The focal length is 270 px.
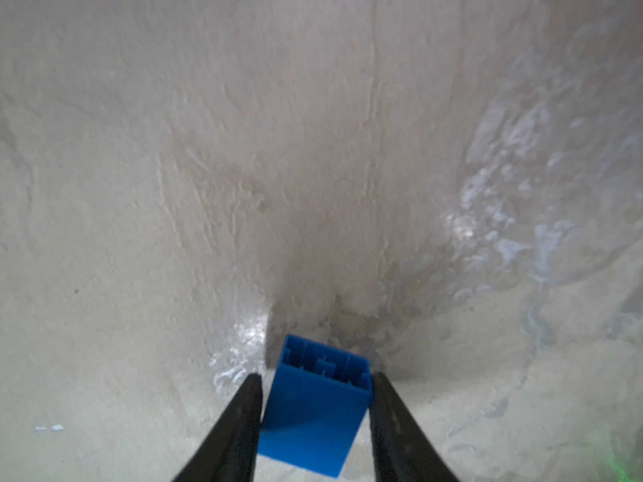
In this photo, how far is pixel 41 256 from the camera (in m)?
0.099

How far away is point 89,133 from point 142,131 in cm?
1.8

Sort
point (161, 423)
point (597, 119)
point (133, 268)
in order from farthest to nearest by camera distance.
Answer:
1. point (161, 423)
2. point (133, 268)
3. point (597, 119)

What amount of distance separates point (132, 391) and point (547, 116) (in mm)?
175

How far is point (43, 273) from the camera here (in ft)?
0.332

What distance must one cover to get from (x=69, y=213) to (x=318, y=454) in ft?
0.378

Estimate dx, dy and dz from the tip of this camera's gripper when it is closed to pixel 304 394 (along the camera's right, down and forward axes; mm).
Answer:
(-3, -3, -8)

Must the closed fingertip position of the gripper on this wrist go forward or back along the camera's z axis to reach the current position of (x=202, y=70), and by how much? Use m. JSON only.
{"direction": "back", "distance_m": 0.018}

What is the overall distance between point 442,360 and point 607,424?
0.067m

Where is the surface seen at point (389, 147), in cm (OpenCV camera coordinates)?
(2.0, -2.6, 8.0)

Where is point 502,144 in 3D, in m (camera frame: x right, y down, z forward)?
(0.052, -0.026, 0.078)

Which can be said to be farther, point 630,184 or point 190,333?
point 190,333

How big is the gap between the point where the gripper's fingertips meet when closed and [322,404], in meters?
0.008

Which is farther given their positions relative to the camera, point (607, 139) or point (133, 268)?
point (133, 268)

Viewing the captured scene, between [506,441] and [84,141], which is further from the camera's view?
[506,441]

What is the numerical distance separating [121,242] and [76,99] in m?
0.044

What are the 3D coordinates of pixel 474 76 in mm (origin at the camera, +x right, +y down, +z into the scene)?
(41, -42, 73)

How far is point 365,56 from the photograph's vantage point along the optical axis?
7.4 centimetres

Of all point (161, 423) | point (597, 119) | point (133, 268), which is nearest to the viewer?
point (597, 119)

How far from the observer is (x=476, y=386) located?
10.2 cm

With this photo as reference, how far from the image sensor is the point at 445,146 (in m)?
0.079

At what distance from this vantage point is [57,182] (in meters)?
0.090

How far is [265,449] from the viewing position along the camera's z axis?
0.092 meters

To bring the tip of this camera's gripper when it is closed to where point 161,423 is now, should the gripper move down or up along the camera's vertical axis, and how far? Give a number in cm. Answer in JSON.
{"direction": "down", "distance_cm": 2.6}

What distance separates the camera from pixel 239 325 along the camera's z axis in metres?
0.102

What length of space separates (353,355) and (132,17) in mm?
116

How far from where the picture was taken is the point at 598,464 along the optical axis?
0.109m
